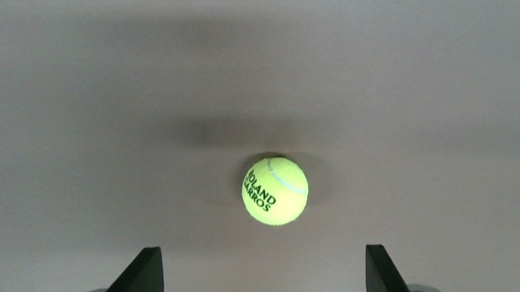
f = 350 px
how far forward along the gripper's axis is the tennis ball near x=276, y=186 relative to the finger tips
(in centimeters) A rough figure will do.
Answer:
16 cm
